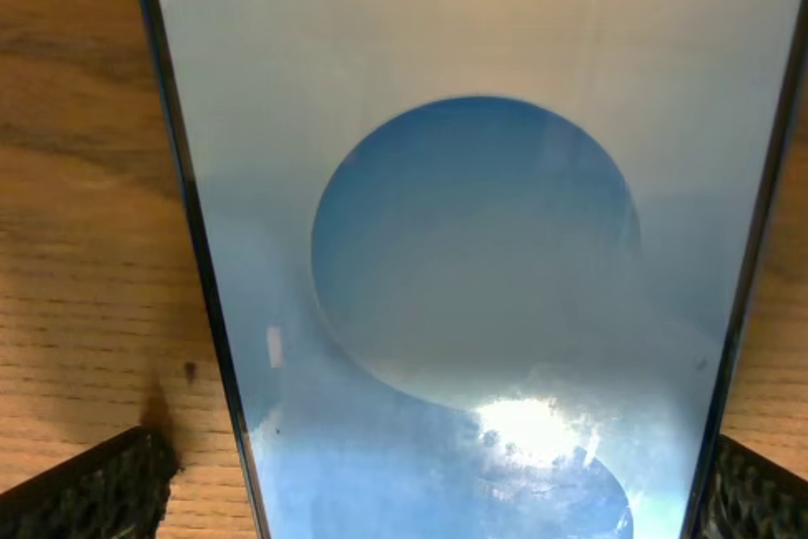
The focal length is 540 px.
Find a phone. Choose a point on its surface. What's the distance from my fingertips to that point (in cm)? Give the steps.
Where the fingertips would meet: at (424, 459), depth: about 9.5 cm
Phone: at (479, 140), depth: about 7.1 cm
Ahead = object depth - fingertip depth = 7.1 - 9.5 = -2.4 cm
Right of the fingertips: about 0.7 cm
Down from the fingertips: about -5.0 cm
Total distance = sqrt(ahead^2 + right^2 + down^2) = sqrt((-2.4)^2 + 0.7^2 + (-5.0)^2) = 5.6 cm
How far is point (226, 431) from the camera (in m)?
0.09
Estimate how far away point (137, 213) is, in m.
0.08
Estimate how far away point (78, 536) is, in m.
0.07
